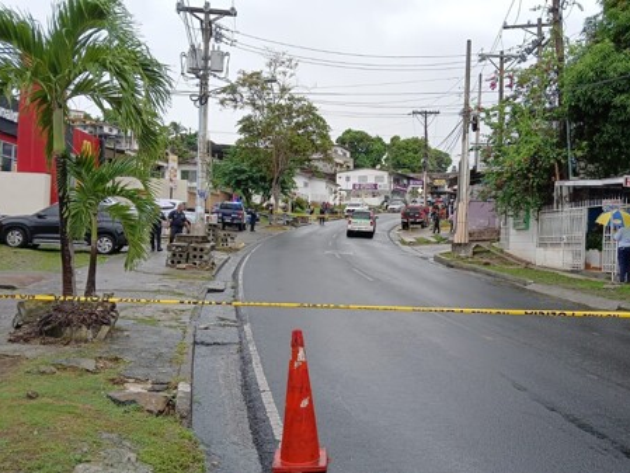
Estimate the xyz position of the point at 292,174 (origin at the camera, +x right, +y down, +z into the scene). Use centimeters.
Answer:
(-190, -528, 6061)

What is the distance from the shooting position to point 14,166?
38.3m

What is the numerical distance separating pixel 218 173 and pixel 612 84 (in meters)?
47.0

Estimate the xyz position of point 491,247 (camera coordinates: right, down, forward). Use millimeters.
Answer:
(7813, 496, 30861)

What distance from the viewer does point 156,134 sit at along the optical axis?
30.1 ft

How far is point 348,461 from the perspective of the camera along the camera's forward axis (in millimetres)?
5209

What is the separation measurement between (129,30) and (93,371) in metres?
4.11

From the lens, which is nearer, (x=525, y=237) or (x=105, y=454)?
(x=105, y=454)

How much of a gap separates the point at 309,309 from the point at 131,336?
4065mm

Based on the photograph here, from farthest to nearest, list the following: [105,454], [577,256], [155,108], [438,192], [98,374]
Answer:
[438,192] → [577,256] → [155,108] → [98,374] → [105,454]

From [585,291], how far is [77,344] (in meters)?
13.0

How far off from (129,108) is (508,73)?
69.6ft

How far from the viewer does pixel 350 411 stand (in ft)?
21.2

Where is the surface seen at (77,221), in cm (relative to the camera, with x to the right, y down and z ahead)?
(-288, -19, 877)

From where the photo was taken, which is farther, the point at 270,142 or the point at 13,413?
the point at 270,142

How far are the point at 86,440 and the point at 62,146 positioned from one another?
4661mm

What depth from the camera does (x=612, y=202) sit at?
20.1 m

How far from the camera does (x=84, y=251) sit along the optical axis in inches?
893

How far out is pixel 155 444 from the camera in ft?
17.1

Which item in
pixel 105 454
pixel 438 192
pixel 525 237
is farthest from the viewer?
pixel 438 192

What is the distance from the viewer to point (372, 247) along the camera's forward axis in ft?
115

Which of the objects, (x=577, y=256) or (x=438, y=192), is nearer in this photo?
(x=577, y=256)

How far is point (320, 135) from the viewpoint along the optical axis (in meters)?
50.5
